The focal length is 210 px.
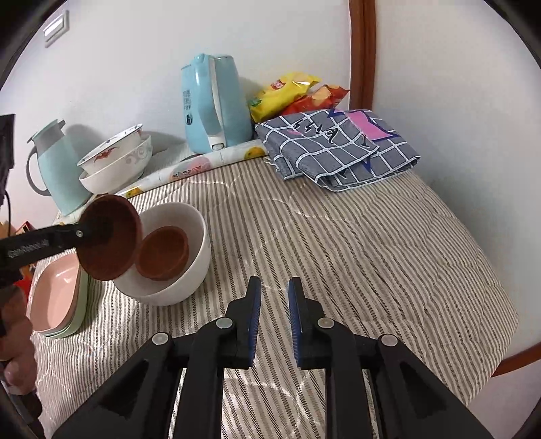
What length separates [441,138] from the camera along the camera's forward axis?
314 mm

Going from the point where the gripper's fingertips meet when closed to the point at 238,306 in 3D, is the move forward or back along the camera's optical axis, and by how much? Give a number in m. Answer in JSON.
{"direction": "back", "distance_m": 0.042}

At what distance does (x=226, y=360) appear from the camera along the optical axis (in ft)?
0.20

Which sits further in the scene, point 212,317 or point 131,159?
point 131,159

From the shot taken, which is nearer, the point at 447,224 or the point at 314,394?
the point at 314,394

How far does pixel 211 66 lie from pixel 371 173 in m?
0.32

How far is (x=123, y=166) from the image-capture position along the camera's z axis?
30.0 centimetres

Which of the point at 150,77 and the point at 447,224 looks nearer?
the point at 447,224

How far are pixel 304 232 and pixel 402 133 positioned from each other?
436 millimetres

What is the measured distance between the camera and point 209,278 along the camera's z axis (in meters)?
0.22

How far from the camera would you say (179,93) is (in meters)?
0.38

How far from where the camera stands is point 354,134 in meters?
0.34

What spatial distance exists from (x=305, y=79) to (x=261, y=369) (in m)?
0.51

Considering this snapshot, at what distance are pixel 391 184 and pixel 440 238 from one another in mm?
127

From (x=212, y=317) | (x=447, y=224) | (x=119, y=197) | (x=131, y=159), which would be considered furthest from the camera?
(x=131, y=159)

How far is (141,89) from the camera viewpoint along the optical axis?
1.090ft

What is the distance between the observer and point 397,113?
1.378ft

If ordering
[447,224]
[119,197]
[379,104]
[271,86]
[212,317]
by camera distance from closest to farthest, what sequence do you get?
[119,197]
[212,317]
[447,224]
[271,86]
[379,104]

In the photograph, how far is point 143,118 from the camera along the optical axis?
38.5 centimetres

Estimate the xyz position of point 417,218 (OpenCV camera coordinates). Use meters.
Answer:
(0.214, -0.018, 0.260)

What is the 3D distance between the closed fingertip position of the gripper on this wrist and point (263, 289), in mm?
88

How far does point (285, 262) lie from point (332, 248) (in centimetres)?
5.8

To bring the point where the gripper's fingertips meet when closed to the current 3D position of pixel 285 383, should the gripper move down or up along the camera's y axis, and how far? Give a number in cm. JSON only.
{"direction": "down", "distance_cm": 10.0}

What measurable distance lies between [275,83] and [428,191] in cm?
40.7

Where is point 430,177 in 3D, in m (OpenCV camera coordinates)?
(0.378, -0.128, 0.391)

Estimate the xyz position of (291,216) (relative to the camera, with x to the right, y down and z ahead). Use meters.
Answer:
(0.022, -0.018, 0.276)

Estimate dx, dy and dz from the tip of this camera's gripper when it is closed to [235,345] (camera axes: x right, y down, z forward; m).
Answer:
(-0.016, 0.006, -0.061)
